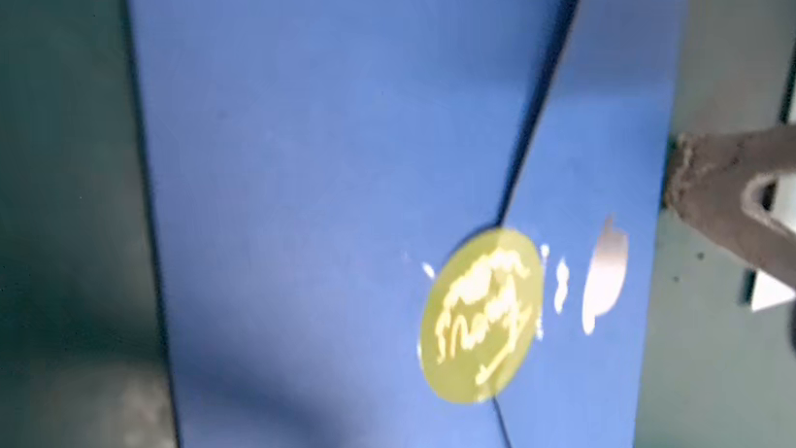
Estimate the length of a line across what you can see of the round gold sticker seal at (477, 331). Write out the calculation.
Physical size ~ 3.0 cm
Edges: (456, 402), (508, 229)
Size in the image = sqrt((508 - 456)**2 + (402 - 229)**2) = 181 px
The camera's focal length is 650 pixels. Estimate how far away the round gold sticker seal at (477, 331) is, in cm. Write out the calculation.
Distance from the camera = focal length * physical size / size in the image = 650 * 3.0 / 181 = 10.8 cm
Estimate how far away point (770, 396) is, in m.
0.20
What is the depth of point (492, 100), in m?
0.11
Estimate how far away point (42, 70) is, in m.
0.07
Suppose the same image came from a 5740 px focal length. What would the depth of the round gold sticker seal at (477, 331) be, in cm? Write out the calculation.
Distance from the camera = focal length * physical size / size in the image = 5740 * 3.0 / 181 = 95.1 cm
